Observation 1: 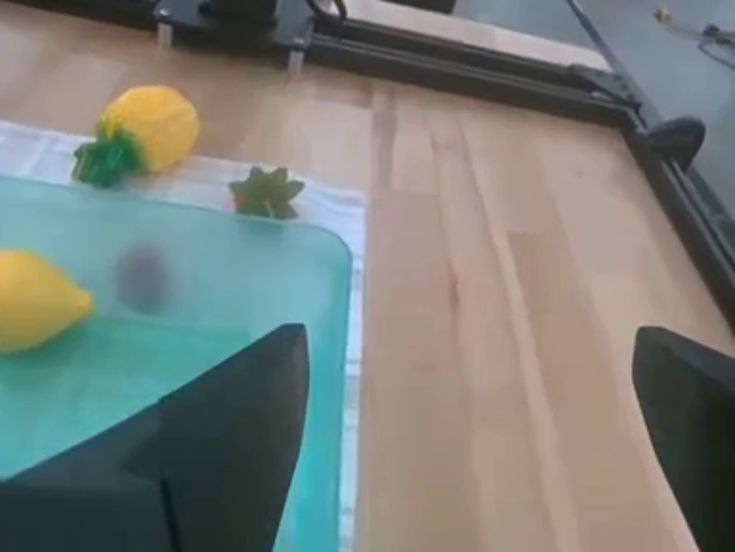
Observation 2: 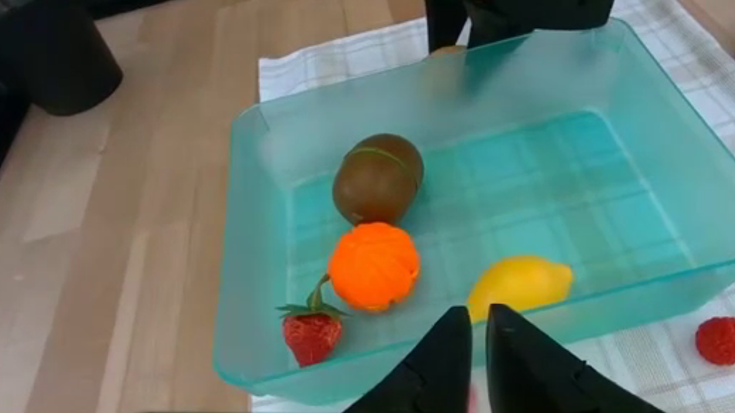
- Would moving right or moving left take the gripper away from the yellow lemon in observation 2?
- Left.
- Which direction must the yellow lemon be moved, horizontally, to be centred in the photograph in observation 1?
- Right.
